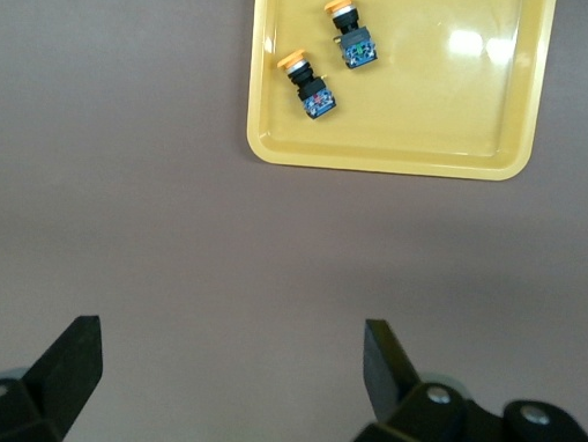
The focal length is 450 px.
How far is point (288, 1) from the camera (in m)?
0.532
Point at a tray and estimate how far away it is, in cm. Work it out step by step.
Location: (456, 10)
Opposite edges: (253, 43), (545, 63)
Apparent size = √((545 − 253)² + (63 − 43)²) = 293 px
Real size ≈ 33.7 cm
Depth = focal length × real size / apparent size = 450 × 33.7 / 293 = 51.8 cm
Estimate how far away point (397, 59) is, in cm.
53.8
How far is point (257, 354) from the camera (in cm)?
60.5
